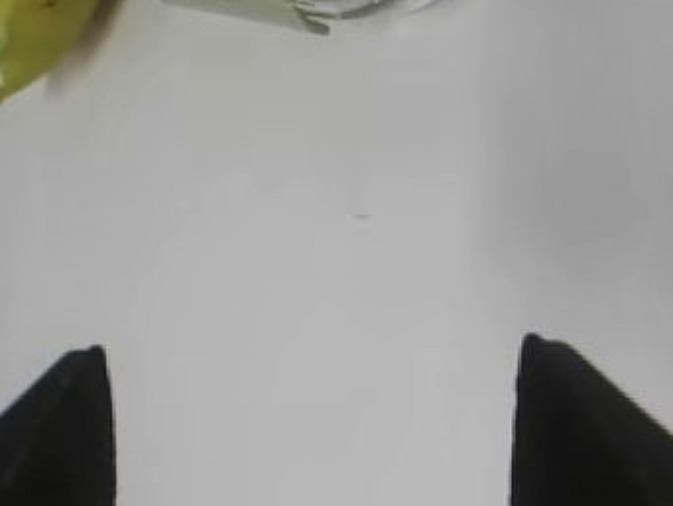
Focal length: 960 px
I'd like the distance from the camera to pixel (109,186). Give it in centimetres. From the lens, pixel (109,186) is about 30.1 cm away.
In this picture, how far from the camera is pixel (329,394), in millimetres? Seen from the camera, pixel (329,394) lies at a depth of 266 mm.
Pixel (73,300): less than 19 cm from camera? No
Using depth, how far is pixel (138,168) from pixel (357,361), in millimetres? Taking depth into account, pixel (138,168) and pixel (357,361) are 93 mm apart.
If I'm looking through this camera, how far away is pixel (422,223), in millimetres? Along the camera's viewing axis, pixel (422,223) is 258 mm out.
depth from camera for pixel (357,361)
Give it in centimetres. In this image, the depth of pixel (357,361) is roughly 26.4 cm.
